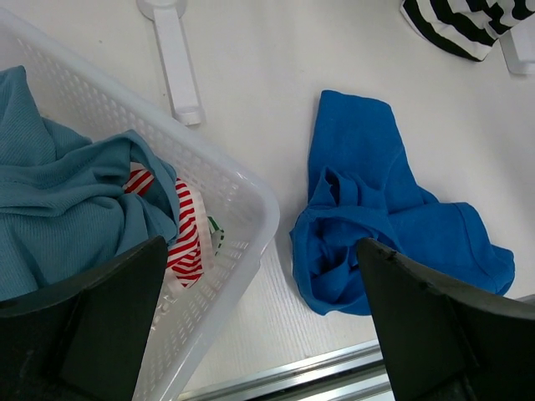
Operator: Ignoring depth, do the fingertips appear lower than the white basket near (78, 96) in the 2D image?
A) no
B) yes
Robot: B
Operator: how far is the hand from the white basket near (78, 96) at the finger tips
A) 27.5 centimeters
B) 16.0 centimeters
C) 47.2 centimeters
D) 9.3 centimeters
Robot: A
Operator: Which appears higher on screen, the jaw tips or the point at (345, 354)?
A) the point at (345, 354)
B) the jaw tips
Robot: B
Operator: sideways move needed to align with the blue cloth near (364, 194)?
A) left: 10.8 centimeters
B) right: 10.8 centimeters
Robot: B
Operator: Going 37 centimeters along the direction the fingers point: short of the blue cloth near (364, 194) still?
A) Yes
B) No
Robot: B
